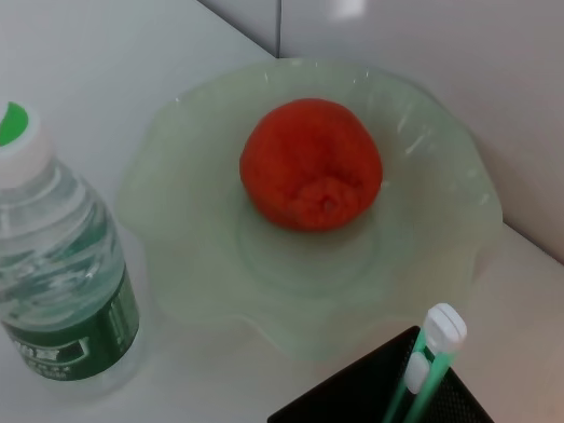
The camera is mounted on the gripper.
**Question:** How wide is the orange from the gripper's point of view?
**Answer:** Approximately 0.082 metres

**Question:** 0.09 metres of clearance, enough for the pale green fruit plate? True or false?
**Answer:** False

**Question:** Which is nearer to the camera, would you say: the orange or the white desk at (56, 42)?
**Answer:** The orange

